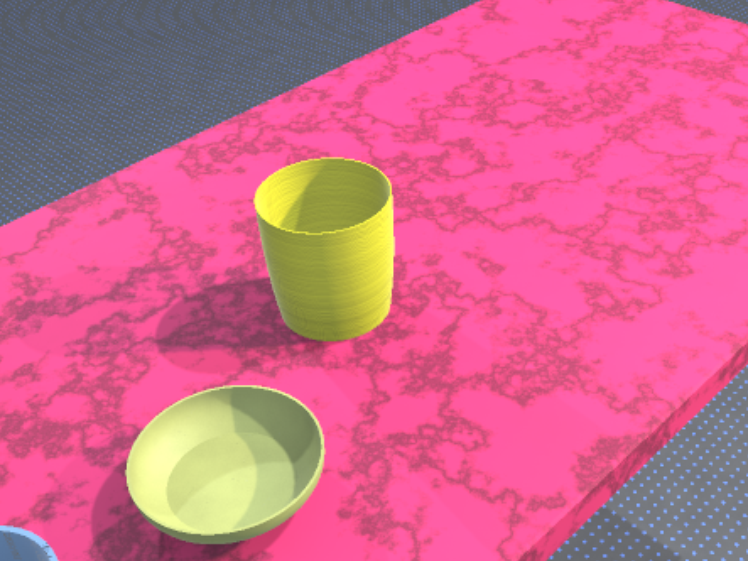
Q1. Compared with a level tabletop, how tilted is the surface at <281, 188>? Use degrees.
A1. 89 degrees

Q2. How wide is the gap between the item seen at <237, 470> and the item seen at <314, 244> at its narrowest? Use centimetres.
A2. 7.4 cm

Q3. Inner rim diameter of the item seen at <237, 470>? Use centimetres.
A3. 10.8 cm

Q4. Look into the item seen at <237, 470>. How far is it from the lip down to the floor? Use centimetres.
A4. 2.2 cm

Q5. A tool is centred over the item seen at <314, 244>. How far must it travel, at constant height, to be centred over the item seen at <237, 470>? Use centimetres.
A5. 17.2 cm

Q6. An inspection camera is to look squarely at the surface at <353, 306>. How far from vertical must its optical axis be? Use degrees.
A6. 85 degrees

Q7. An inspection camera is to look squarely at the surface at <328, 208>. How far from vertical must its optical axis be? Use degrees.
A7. 87 degrees

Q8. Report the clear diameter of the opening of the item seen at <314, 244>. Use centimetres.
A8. 8.8 cm

